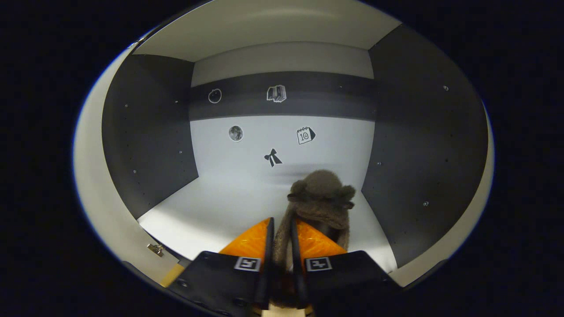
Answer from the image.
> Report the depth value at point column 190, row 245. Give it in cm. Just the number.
15.7
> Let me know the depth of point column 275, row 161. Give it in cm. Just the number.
34.6
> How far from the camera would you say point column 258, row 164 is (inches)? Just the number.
14.0
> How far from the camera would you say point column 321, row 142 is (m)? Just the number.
0.309
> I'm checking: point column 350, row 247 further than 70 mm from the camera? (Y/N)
Y
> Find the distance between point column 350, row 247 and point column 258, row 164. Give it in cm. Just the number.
29.6
